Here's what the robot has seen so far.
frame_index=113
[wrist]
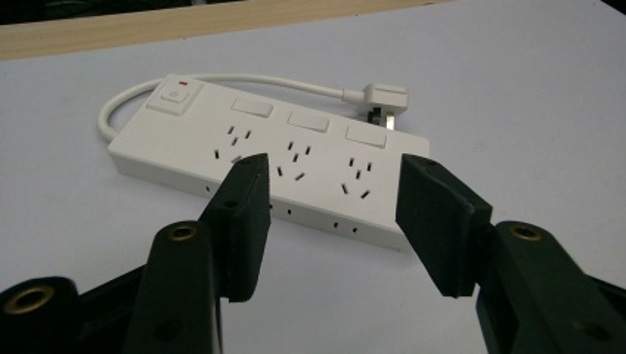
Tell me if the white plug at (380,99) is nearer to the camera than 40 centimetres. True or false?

True.

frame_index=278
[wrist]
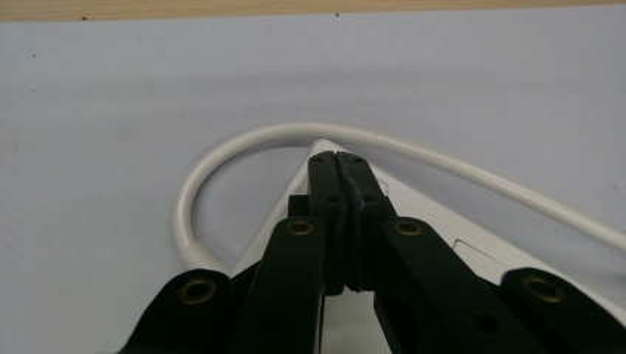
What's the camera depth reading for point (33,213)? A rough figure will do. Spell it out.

Thirteen centimetres.

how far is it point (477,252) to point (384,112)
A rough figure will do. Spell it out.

Eight centimetres.

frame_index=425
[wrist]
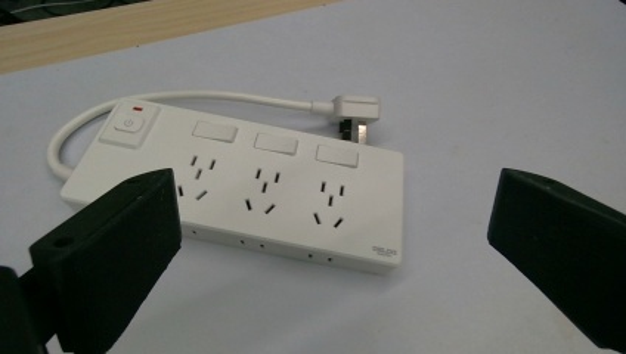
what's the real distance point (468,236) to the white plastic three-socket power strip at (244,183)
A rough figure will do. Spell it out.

Seventeen centimetres.

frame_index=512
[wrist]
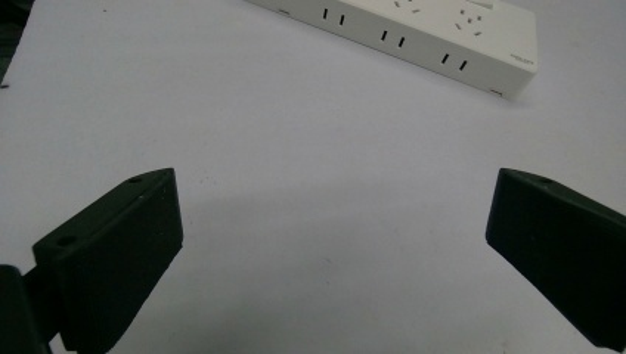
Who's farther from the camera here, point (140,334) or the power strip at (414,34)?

The power strip at (414,34).

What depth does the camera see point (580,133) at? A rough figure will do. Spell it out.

Twenty-one centimetres.

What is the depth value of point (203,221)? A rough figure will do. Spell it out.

Fourteen centimetres.

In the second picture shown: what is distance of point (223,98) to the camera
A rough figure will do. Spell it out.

Fifteen centimetres.

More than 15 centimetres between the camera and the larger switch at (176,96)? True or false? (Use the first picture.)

True.

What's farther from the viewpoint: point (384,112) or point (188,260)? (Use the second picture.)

Point (384,112).

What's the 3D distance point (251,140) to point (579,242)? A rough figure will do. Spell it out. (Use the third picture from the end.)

Fifteen centimetres.

